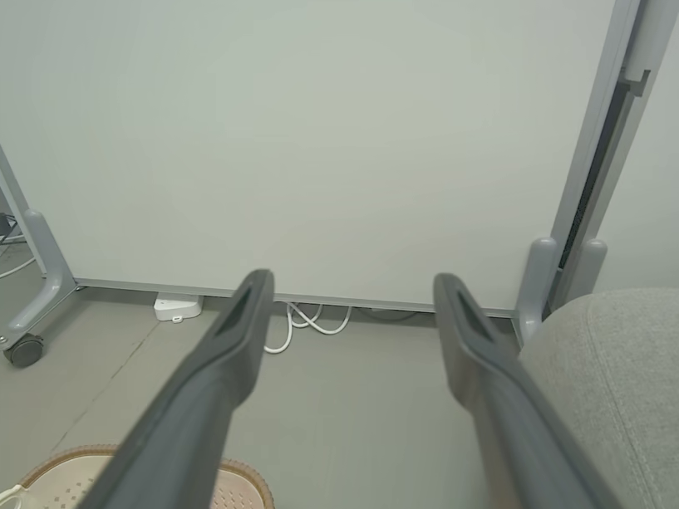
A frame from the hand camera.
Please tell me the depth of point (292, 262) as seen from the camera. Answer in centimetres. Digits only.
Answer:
76.8
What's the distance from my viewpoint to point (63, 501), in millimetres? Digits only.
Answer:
472
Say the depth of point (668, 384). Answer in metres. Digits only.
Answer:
0.280
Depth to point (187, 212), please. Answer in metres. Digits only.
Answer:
0.743
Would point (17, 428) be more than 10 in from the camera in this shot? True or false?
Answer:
true
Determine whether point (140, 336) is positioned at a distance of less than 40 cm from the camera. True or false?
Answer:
false
